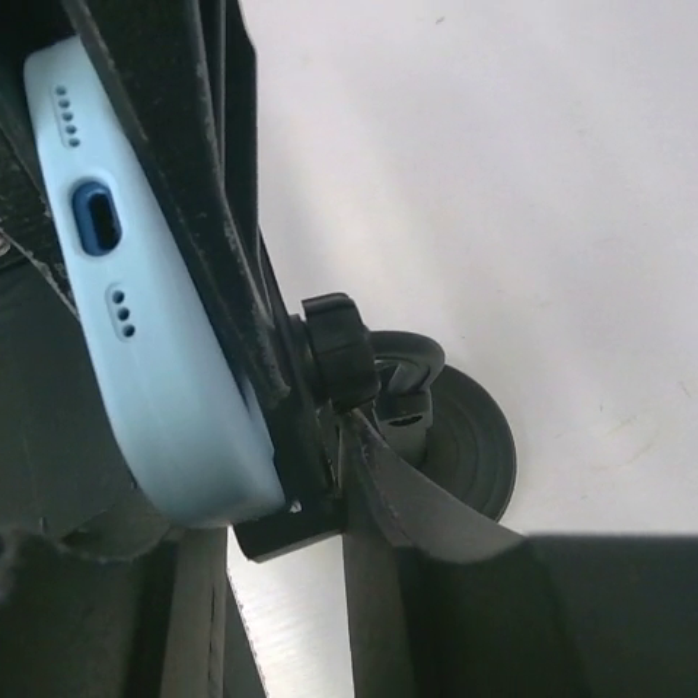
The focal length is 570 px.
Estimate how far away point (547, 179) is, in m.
0.35
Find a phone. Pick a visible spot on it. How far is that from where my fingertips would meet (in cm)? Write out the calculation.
Where the fingertips would meet: at (286, 423), depth ~ 14.9 cm
Phone: at (188, 421), depth ~ 6.6 cm
Forward = object depth - fingertip depth = 6.6 - 14.9 = -8.3 cm
Right of the fingertips ~ -1.1 cm
Down from the fingertips ~ -1.0 cm
Distance = sqrt(forward**2 + right**2 + down**2) = sqrt((-8.3)**2 + (-1.1)**2 + (-1.0)**2) = 8.4 cm
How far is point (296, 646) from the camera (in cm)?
30.1
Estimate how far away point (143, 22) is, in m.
0.07
